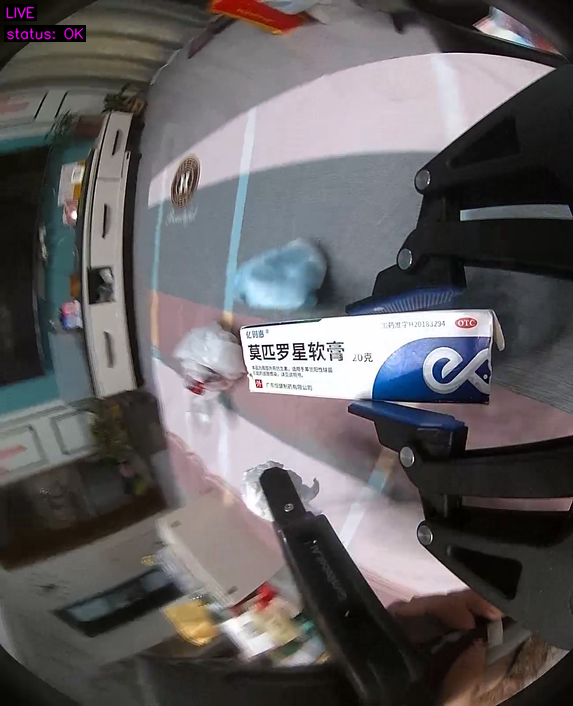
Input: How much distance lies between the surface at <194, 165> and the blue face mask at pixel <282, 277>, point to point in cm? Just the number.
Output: 27.1
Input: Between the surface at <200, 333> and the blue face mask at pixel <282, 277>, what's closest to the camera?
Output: blue face mask at pixel <282, 277>
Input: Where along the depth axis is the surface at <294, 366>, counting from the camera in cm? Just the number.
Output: 13.6
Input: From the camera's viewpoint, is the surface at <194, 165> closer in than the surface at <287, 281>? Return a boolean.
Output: false
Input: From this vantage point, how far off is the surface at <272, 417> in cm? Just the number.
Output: 28.9
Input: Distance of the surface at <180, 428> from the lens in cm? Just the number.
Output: 45.9
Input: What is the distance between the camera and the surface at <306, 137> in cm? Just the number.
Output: 18.7
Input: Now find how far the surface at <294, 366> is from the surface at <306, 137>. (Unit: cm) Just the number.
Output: 21.1
